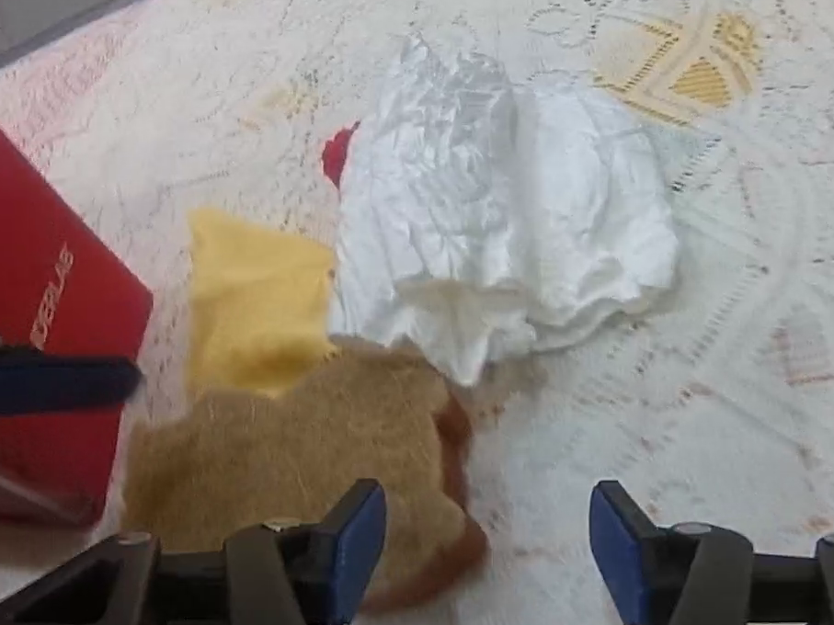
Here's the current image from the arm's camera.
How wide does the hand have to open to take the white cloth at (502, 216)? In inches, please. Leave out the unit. 4.4
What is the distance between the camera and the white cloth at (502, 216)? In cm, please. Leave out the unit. 21.3
